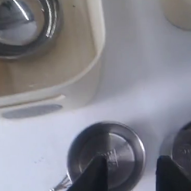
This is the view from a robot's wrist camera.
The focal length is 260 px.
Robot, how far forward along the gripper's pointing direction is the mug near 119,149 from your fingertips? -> 20.6 cm
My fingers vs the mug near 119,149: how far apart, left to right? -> left: 1.4 cm
